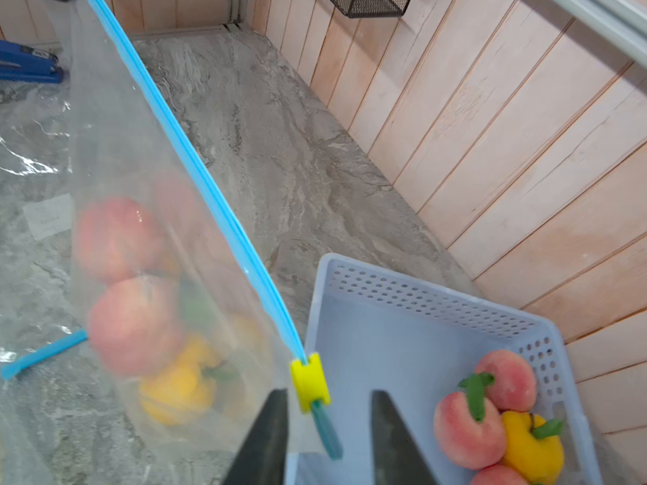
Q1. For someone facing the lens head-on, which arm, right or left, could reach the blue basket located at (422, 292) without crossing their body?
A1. Left

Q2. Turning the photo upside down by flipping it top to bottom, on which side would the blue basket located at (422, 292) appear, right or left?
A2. Right

